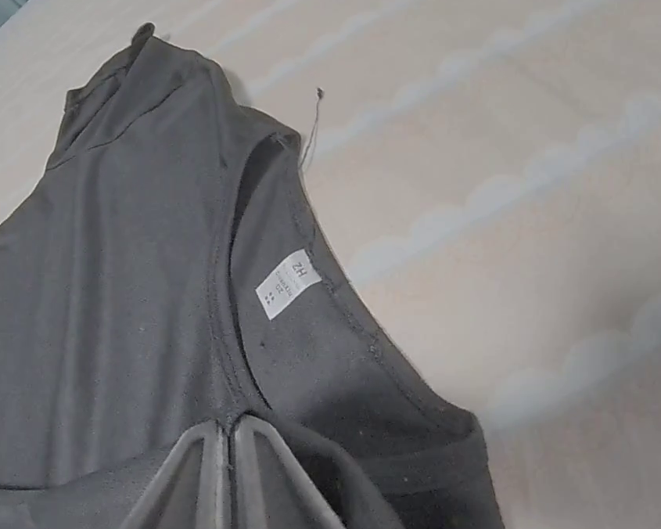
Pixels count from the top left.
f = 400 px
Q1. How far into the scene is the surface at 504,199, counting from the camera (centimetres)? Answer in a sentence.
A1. The surface at 504,199 appears at a camera distance of 17.4 centimetres.

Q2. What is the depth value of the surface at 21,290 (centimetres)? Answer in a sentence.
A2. The surface at 21,290 sits 26.2 centimetres from the camera.

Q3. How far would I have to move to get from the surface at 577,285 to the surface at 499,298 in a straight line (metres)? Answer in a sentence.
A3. As the crow flies, the surface at 577,285 to the surface at 499,298 is 0.030 metres.

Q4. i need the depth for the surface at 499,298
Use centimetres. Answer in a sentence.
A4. The camera is separated from the surface at 499,298 by 16.0 centimetres.

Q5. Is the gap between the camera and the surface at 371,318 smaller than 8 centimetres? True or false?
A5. false

